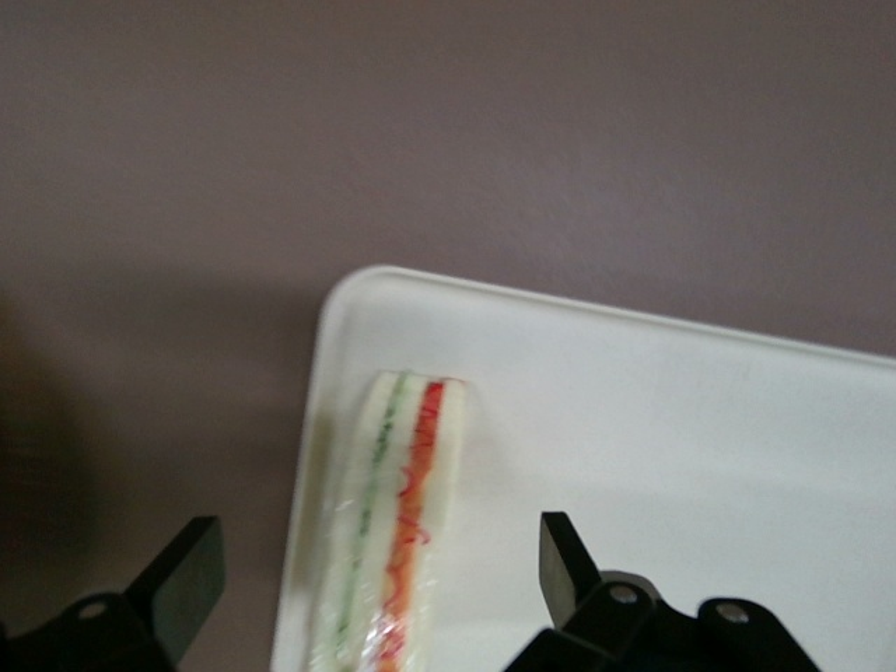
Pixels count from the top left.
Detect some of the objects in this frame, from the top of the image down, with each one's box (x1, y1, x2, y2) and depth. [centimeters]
- white tray: [272, 267, 896, 672]; 30.7 cm
- wrapped sandwich: [308, 372, 465, 672]; 24.7 cm

